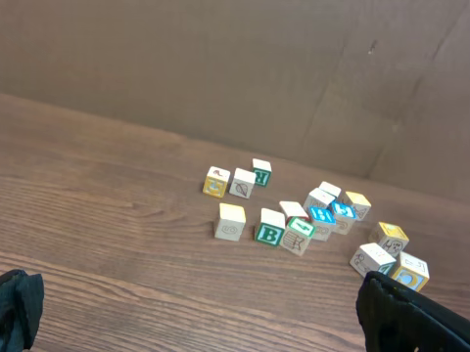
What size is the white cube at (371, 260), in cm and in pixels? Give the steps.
Physical size ≈ 4.0 cm
Edges: (361, 275), (382, 248)
Size in the image = √((382 - 361)² + (275 - 248)²) = 34 px
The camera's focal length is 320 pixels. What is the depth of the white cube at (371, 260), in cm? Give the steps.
Distance = focal length · physical size / size in the image = 320 · 4.0 / 34 = 37.6 cm
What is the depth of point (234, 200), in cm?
46.0
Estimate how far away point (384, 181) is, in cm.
62.6
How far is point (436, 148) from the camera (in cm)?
58.2
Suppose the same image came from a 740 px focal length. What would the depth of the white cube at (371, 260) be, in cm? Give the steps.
Distance = focal length · physical size / size in the image = 740 · 4.0 / 34 = 87.1 cm
